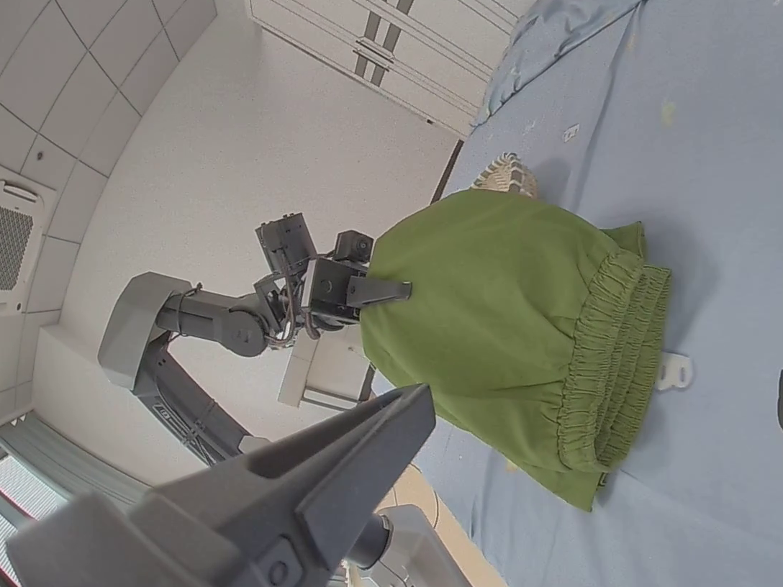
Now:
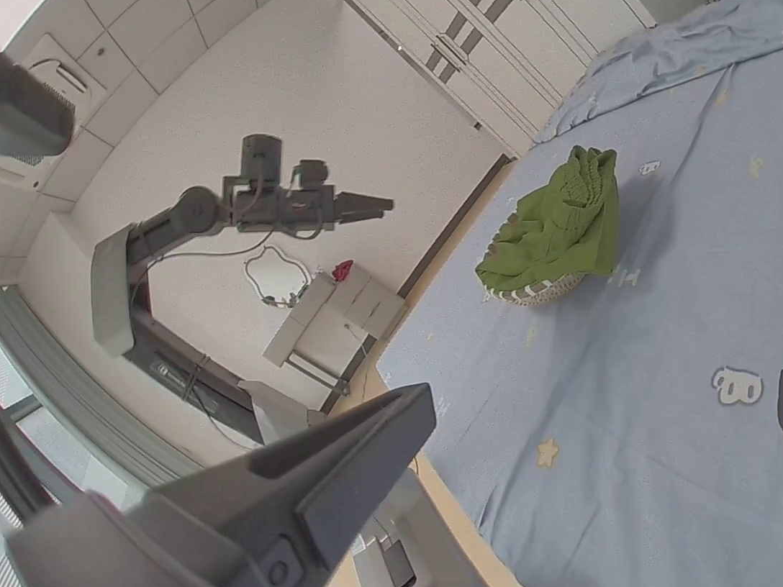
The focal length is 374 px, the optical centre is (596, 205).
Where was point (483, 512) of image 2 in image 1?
[471, 523]
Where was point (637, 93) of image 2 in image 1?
[555, 55]
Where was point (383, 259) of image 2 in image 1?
hidden
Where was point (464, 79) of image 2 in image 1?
[396, 77]
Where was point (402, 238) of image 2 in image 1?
hidden
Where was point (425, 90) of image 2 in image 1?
[364, 98]
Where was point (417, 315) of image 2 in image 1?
hidden
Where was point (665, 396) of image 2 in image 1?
hidden
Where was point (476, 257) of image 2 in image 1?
hidden
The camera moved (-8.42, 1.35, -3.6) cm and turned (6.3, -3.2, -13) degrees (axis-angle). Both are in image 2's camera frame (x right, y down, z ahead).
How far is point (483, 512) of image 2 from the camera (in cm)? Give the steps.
Same point in image 1: (471, 523)
Lens distortion: too large to triangulate
Estimated depth: about 36.0 cm
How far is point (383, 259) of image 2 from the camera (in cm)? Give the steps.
Same point in image 1: hidden, so can't triangulate
Estimated depth: about 307.0 cm
